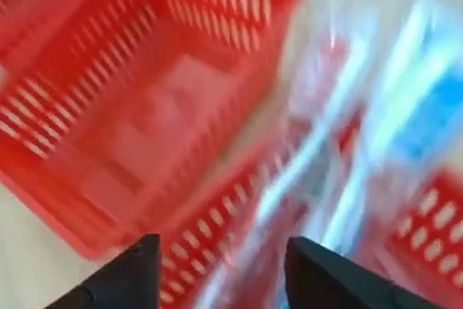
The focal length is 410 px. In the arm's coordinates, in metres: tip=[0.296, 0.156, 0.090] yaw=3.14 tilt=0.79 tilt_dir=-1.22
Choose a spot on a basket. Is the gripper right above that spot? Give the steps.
Basket: pixel (106, 123)
Where the gripper would land: (270, 289)
Error right in the image ≈ -0.092 m
Error up in the image ≈ 0.102 m
Image right, in the arm's axes = (cos(yaw), sin(yaw)) = (cos(3.14), sin(3.14)) = (-1.000, 0.002)
Image up, in the arm's axes = (-sin(yaw), cos(yaw)) = (-0.002, -1.000)
Move = error right × image right + error up × image up = -0.092 × (-1.000, 0.002) + 0.102 × (-0.002, -1.000) = (0.092, -0.102) m
New position = tip + move = (0.296, 0.156) + (0.092, -0.102) = (0.388, 0.054) m
Length of the move = √(0.092² + (-0.102)²) = 0.137 m
Lined up (within 0.02 m)? 0.137 ≥ 0.02, so no
